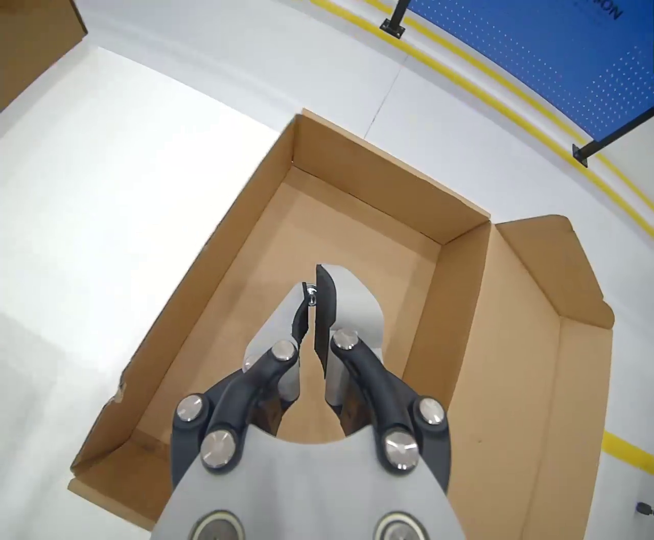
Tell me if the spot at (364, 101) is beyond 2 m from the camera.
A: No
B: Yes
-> A
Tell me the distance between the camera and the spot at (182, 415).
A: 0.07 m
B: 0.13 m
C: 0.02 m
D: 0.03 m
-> A
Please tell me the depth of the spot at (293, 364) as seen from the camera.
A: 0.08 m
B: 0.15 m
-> A
